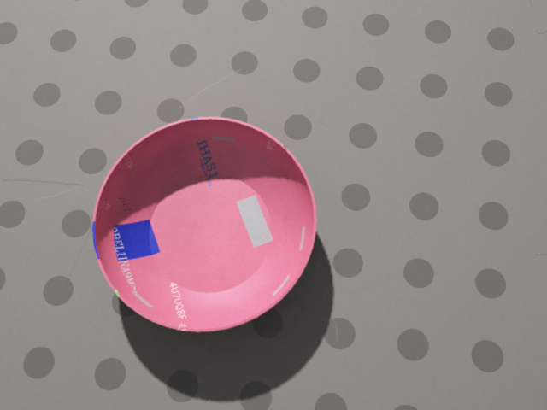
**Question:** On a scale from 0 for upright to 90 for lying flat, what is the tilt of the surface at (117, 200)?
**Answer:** Approximately 39 deg

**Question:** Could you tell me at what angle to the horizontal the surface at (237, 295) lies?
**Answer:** Approximately 29 deg

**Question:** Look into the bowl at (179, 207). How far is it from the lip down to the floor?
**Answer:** Approximately 2.0 centimeters

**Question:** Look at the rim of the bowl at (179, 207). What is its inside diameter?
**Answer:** Approximately 8.9 centimeters

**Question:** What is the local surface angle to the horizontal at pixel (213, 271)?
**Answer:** Approximately 0 deg

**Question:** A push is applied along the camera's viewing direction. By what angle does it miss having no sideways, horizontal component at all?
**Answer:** Approximately 18 deg

